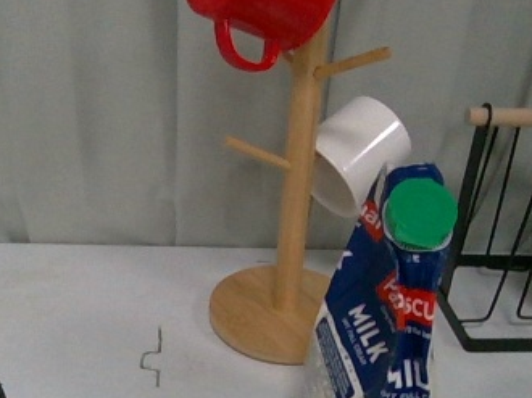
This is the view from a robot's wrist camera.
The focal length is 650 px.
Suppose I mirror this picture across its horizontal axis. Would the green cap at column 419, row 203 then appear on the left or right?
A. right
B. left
A
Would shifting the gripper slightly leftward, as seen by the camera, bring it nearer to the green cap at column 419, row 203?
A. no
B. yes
A
